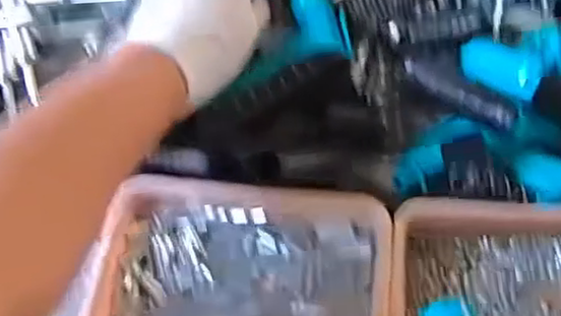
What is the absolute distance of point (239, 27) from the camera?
1.697 ft

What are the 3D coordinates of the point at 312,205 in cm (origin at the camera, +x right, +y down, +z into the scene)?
(2.5, 3.5, 53.1)

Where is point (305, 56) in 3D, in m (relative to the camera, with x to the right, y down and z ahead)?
(0.020, -0.077, 0.546)

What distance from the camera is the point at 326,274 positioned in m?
0.52

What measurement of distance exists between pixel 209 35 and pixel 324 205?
148 millimetres

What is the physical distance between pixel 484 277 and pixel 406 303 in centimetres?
6.2

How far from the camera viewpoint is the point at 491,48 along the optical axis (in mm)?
531

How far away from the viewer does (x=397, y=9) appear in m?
0.60

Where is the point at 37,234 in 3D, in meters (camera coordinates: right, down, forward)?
(-0.118, 0.037, 0.365)

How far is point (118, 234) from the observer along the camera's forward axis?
1.724 feet

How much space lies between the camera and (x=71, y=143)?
0.40 metres

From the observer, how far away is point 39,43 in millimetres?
629

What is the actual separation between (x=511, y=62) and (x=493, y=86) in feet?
0.07

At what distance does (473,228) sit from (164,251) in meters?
0.23

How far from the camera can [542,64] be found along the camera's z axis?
20.44 inches

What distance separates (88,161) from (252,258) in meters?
0.17

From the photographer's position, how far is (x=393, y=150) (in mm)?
534

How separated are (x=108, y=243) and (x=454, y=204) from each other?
0.25 meters
